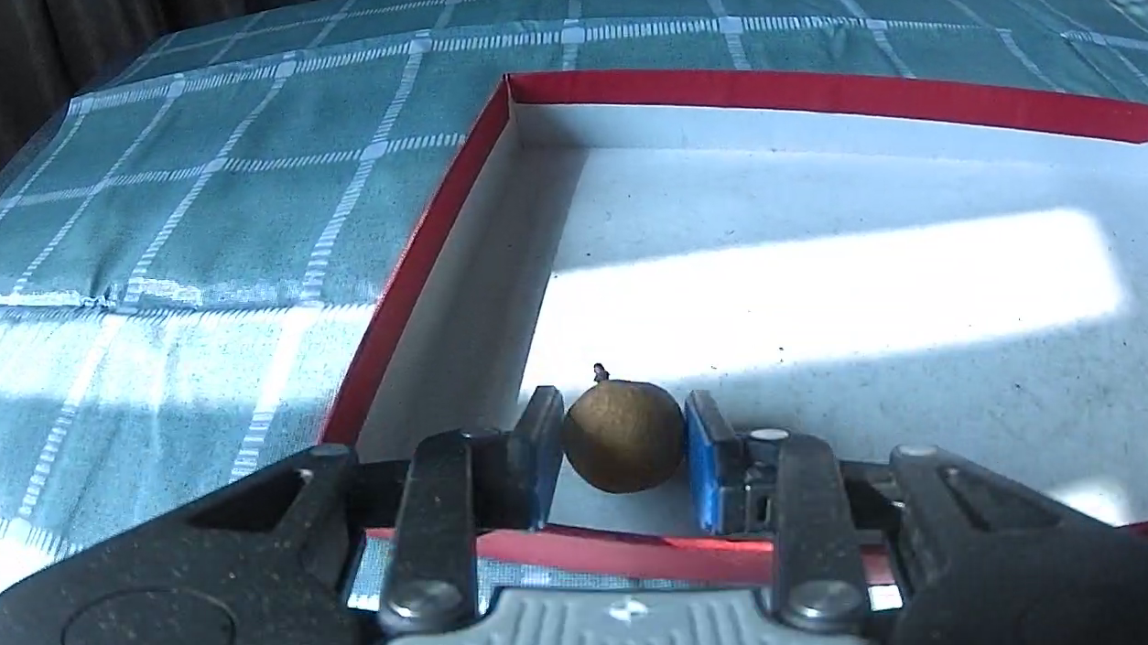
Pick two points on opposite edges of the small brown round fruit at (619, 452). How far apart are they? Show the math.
Physical size ≈ 2.5 cm
Edge pixels: (605, 491), (645, 382)
Size in pixels = √((645 − 605)² + (491 − 382)²) = 116 px
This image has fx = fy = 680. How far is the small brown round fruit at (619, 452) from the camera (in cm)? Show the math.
Depth = focal length × physical size / size in pixels = 680 × 2.5 / 116 = 14.7 cm
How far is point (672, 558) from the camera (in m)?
0.128
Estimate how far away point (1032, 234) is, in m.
0.228
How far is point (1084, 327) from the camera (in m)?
0.193
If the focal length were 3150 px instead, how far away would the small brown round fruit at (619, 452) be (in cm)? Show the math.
Depth = focal length × physical size / size in pixels = 3150 × 2.5 / 116 = 67.9 cm
